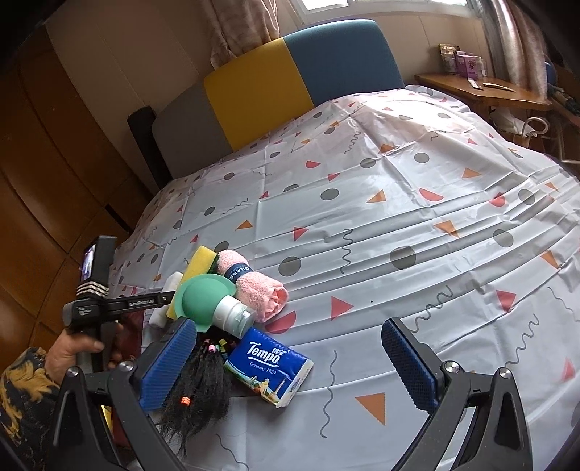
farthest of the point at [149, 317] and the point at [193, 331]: the point at [149, 317]
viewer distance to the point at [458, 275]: 18cm
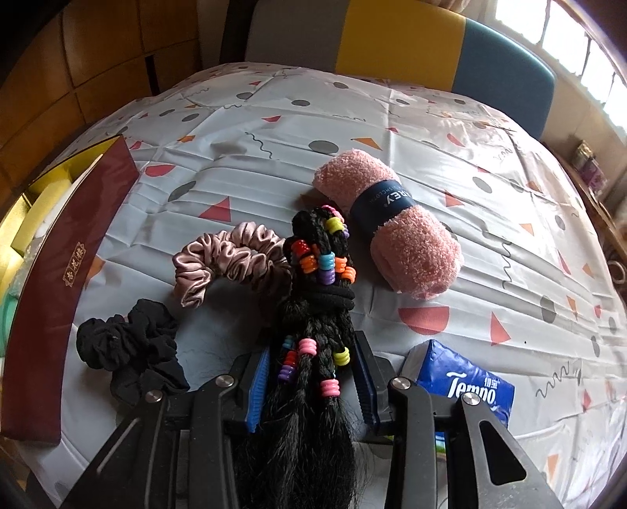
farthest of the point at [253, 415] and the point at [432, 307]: the point at [432, 307]
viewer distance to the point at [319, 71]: 38cm
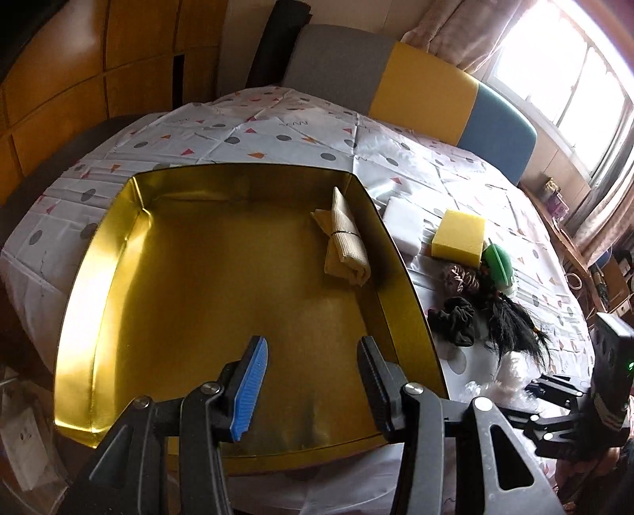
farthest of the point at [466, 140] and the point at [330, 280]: the point at [466, 140]
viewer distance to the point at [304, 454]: 14cm
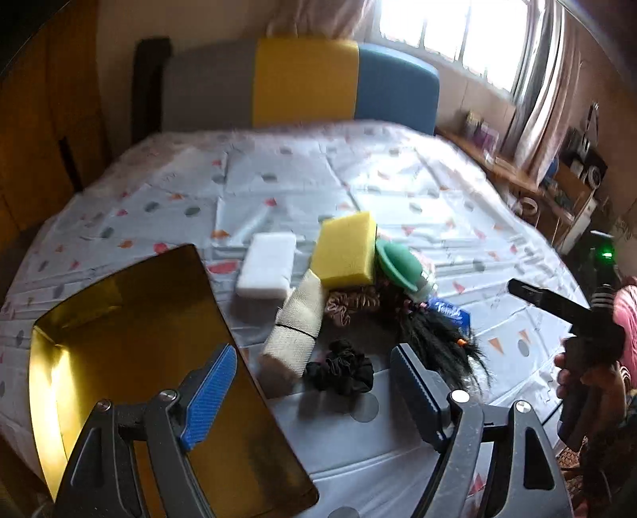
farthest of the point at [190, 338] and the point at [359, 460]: the point at [190, 338]
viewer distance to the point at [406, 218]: 42cm
